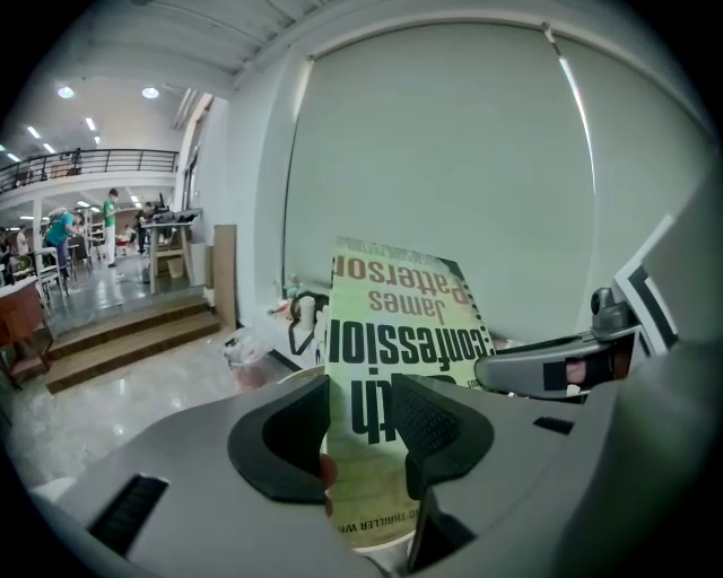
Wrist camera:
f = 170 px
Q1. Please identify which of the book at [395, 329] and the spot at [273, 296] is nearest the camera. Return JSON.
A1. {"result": "book at [395, 329]"}

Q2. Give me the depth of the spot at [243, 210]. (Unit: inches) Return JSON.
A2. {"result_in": 40.9}

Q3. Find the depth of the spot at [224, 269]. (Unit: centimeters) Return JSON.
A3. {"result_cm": 134.1}

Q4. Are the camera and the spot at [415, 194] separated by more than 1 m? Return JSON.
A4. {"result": false}

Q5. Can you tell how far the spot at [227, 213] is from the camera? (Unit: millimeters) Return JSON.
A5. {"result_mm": 1204}

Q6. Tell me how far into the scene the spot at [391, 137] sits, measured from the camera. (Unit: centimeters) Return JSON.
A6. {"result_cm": 68.1}

